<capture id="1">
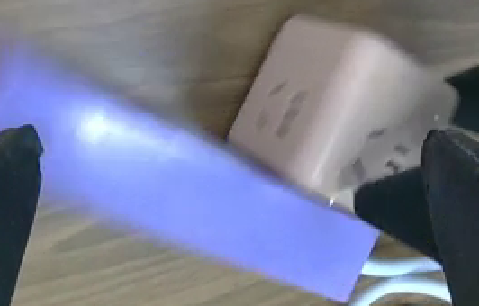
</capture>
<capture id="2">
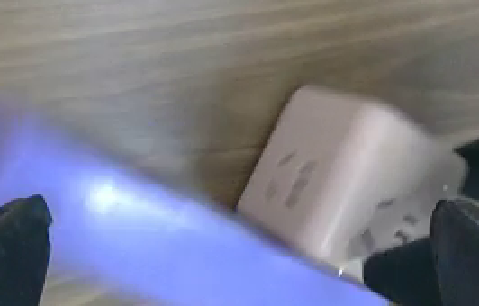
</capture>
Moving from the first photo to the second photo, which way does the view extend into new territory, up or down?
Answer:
up
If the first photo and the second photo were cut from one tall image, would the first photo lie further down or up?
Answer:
down
